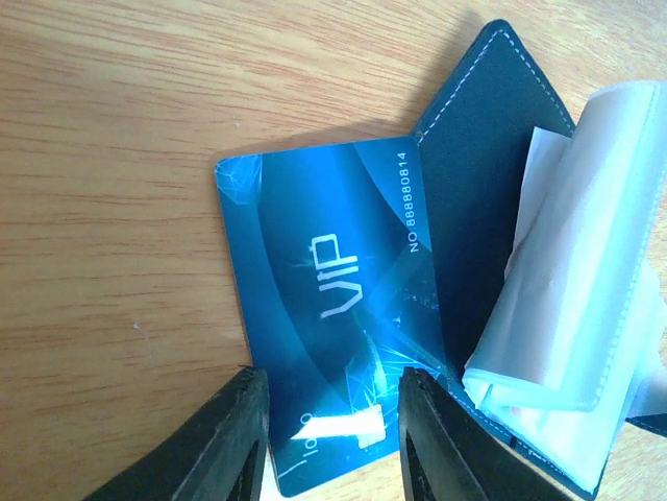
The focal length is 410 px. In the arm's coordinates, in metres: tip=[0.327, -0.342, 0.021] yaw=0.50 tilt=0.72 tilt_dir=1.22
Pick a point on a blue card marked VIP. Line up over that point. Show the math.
Blue card marked VIP: at (323, 313)
Going straight down, the gripper lands at: (316, 383)
Error right in the image ≈ 0.002 m
Error up in the image ≈ 0.017 m
Image right, in the arm's axes = (cos(yaw), sin(yaw)) = (cos(0.50), sin(0.50)) = (0.878, 0.479)
Image up, in the arm's axes = (-sin(yaw), cos(yaw)) = (-0.479, 0.878)
Move = error right × image right + error up × image up = 0.002 × (0.878, 0.479) + 0.017 × (-0.479, 0.878) = (-0.006, 0.016) m
Target = tip + move = (0.327, -0.342) + (-0.006, 0.016) = (0.321, -0.326) m
Length of the move = √((-0.006)² + 0.016²) = 0.017 m
Lined up to begin with (within 0.02 m)? 0.017 < 0.02, so yes
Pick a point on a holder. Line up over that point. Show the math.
Holder: at (490, 189)
Going straight down, the gripper lands at: (316, 383)
Error right in the image ≈ 0.061 m
Error up in the image ≈ 0.052 m
Image right, in the arm's axes = (cos(yaw), sin(yaw)) = (cos(0.50), sin(0.50)) = (0.878, 0.479)
Image up, in the arm's axes = (-sin(yaw), cos(yaw)) = (-0.479, 0.878)
Move = error right × image right + error up × image up = 0.061 × (0.878, 0.479) + 0.052 × (-0.479, 0.878) = (0.029, 0.075) m
Target = tip + move = (0.327, -0.342) + (0.029, 0.075) = (0.356, -0.267) m
Length of the move = √(0.029² + 0.075²) = 0.080 m
Lined up to begin with (within 0.02 m)? 0.080 ≥ 0.02, so no
